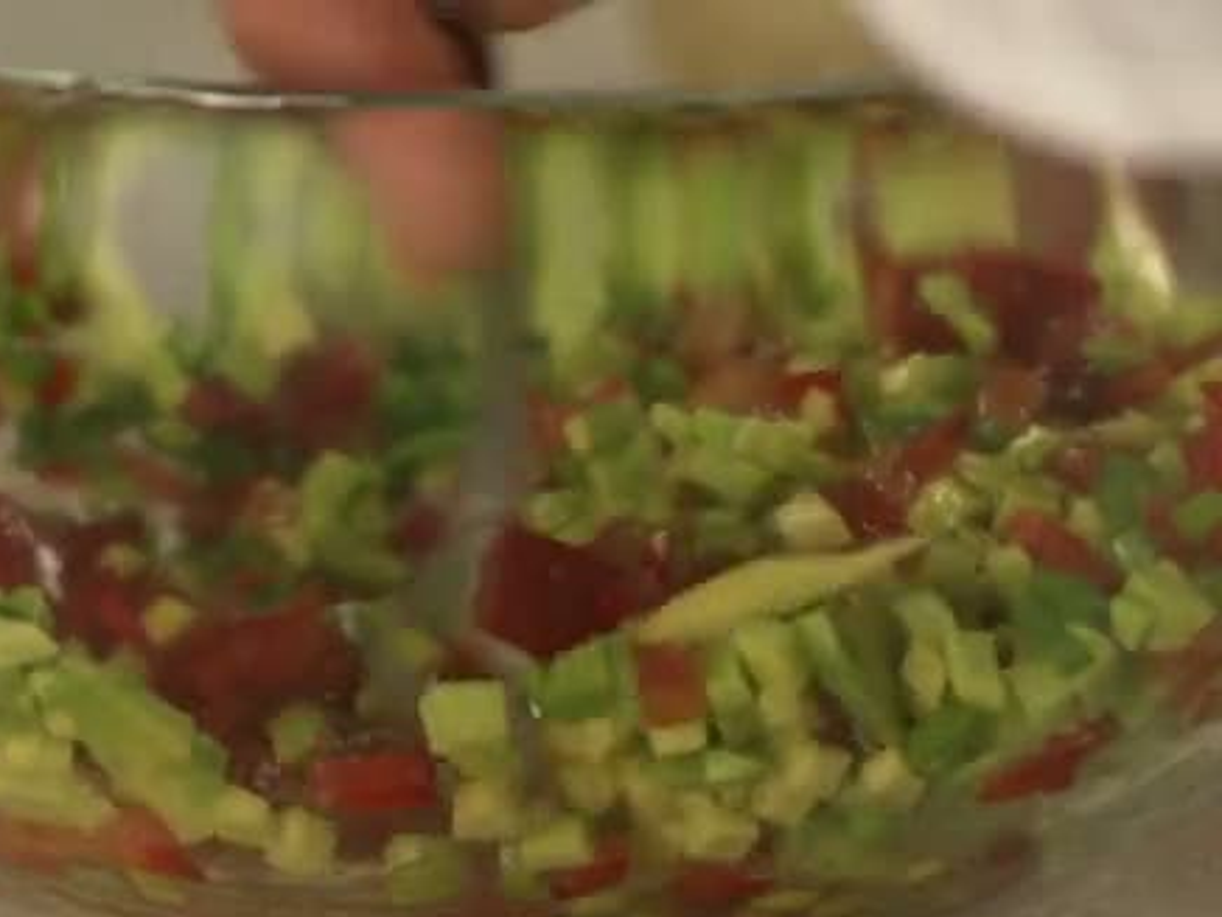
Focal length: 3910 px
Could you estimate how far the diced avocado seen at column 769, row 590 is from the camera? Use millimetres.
approx. 528 millimetres
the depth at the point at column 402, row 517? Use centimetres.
approx. 53 centimetres
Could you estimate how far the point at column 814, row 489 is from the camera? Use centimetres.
approx. 53 centimetres
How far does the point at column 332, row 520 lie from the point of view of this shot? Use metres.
approx. 0.53 metres
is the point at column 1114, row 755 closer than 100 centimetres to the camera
yep
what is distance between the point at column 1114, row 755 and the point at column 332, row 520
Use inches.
approx. 5 inches
